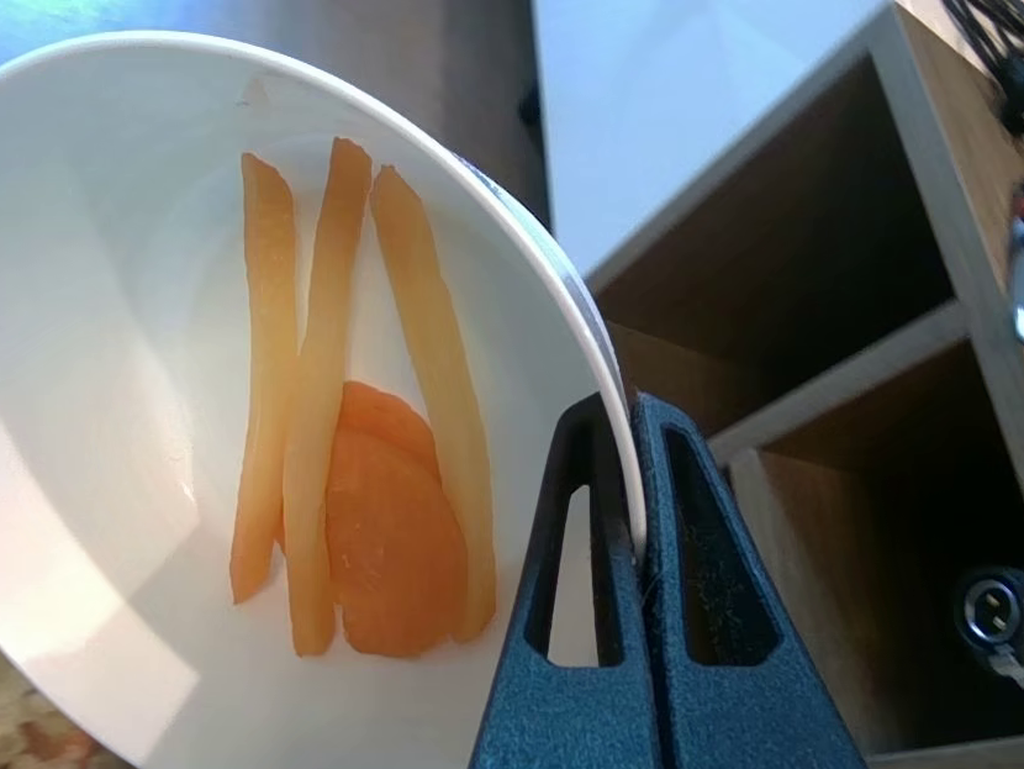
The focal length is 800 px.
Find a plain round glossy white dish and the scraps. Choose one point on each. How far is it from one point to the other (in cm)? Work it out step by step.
Plain round glossy white dish: at (77, 419), depth ~ 14.0 cm
Scraps: at (362, 495), depth ~ 14.5 cm
Gap in the image plane ~ 5.2 cm
Depth gap = 14.5 - 14.0 = 0.5 cm
Total distance = sqrt(gap in the image plane**2 + depth gap**2) = sqrt(5.2**2 + 0.5**2) = 5.2 cm
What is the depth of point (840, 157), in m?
0.468
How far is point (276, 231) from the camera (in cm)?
13.1
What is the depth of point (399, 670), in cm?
15.3
